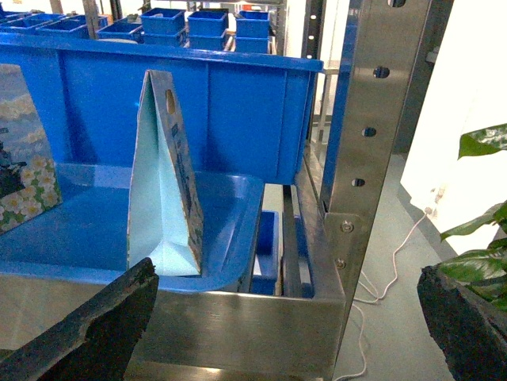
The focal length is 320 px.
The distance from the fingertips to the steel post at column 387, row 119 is 21.3 centimeters.
